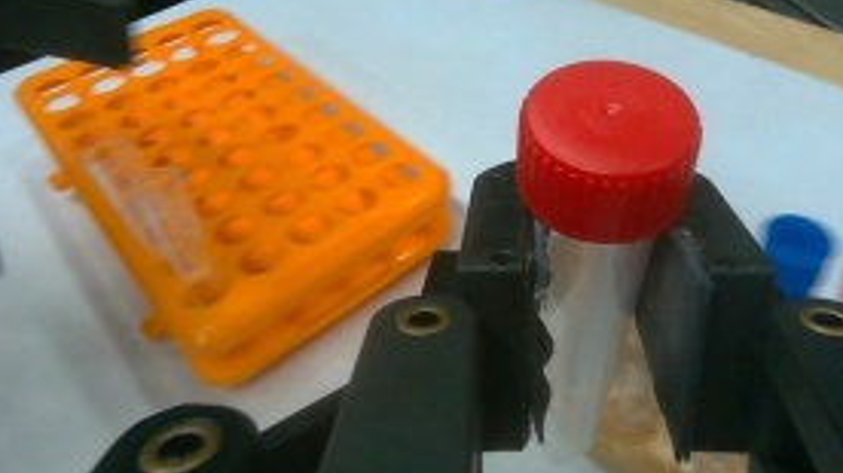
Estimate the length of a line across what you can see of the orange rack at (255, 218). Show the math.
True span ≈ 12.2 cm
Edges: (113, 245), (346, 100)
Apparent span = sqrt((346 - 113)^2 + (245 - 100)^2) = 274 px
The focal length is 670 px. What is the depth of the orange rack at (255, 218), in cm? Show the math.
Distance = focal length * true span / apparent span = 670 * 12.2 / 274 = 29.8 cm
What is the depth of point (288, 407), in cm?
26.4
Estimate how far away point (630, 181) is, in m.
0.072
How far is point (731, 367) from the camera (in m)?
0.075
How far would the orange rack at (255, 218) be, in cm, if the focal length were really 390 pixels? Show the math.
Distance = focal length * true span / apparent span = 390 * 12.2 / 274 = 17.4 cm
